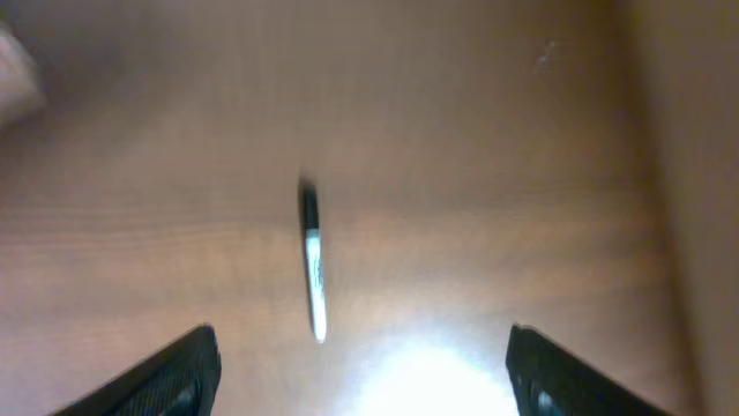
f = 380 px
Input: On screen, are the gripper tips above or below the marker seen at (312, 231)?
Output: below
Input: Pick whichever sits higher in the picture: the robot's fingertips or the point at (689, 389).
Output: the robot's fingertips
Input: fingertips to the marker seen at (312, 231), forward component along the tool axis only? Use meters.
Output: ~0.220 m
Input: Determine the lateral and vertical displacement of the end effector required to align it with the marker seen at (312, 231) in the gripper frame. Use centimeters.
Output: 4.9 cm left, then 8.6 cm down
